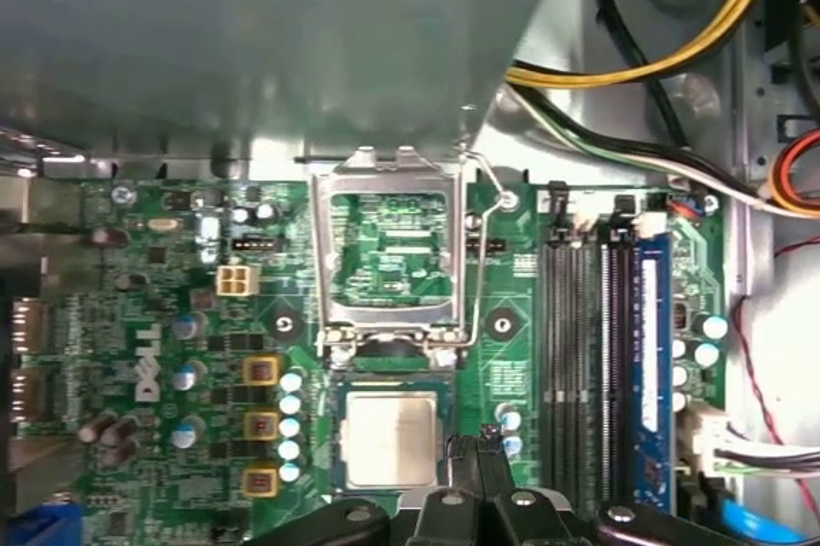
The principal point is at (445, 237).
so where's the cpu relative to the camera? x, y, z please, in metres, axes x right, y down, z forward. (-0.019, 0.069, 0.189)
